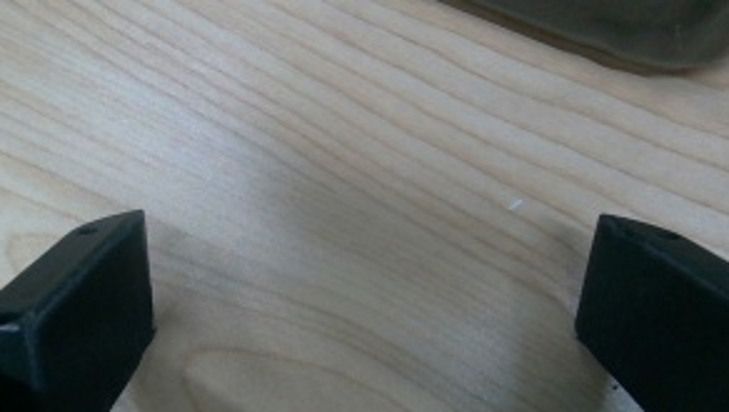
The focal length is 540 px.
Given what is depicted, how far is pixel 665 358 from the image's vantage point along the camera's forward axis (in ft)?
0.247

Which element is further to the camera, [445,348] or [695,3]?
[695,3]

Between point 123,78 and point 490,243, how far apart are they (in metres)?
0.092

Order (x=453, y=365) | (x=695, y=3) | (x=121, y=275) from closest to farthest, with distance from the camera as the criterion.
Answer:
(x=121, y=275)
(x=453, y=365)
(x=695, y=3)

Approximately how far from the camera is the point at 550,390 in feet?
0.322

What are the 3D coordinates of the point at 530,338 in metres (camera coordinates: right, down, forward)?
(0.030, 0.024, 0.102)

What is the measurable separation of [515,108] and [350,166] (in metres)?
0.041

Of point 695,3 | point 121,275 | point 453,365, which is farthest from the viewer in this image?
point 695,3

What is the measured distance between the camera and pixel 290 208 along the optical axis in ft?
0.366

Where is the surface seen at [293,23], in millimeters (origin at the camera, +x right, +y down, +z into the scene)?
(-18, -46, 137)

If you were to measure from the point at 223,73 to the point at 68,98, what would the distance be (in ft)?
0.120

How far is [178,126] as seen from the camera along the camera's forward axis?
0.119 m

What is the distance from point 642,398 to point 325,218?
6.2 centimetres

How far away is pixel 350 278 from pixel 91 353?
5.0 cm

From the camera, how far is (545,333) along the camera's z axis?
0.103 metres

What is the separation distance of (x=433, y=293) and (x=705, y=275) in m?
0.046

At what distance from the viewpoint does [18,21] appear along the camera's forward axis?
0.432 feet

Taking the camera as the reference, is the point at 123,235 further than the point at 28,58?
No

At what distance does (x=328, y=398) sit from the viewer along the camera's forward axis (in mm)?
94

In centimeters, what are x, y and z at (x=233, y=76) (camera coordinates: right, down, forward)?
(-3.1, -3.1, 12.8)

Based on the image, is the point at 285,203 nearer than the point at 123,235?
No

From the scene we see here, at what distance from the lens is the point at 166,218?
10.8 cm

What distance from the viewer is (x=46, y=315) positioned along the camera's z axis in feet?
0.190
